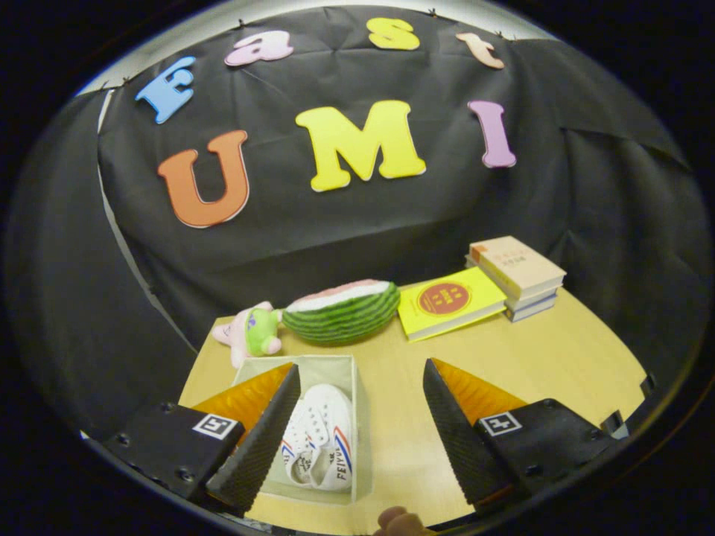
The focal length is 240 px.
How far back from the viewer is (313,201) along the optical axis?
0.651 metres

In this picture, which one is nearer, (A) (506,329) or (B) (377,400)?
(B) (377,400)

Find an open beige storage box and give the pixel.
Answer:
[357,387]

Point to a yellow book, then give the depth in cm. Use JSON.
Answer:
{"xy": [448, 301], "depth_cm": 57.0}

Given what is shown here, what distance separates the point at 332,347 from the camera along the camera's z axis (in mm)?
567

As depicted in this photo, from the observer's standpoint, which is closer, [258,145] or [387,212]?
[258,145]

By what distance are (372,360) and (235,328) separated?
33.4 centimetres

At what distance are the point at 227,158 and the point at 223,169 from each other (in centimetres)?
4.0

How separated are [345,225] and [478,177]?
0.491 m

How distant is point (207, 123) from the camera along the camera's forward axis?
0.470m

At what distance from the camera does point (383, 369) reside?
47.3cm

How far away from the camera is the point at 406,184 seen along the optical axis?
2.189 feet

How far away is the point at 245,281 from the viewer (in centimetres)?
72.4

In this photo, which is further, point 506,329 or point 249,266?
point 249,266

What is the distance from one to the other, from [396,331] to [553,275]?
45.2 centimetres

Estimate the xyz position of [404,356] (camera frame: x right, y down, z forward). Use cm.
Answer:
(10.6, 23.0, 50.0)

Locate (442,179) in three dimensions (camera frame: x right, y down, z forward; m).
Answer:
(0.267, -0.319, 0.673)

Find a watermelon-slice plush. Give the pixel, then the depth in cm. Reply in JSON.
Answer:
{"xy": [342, 311], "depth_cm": 50.5}

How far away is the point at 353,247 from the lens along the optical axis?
2.392ft

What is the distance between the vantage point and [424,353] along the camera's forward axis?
1.639 ft
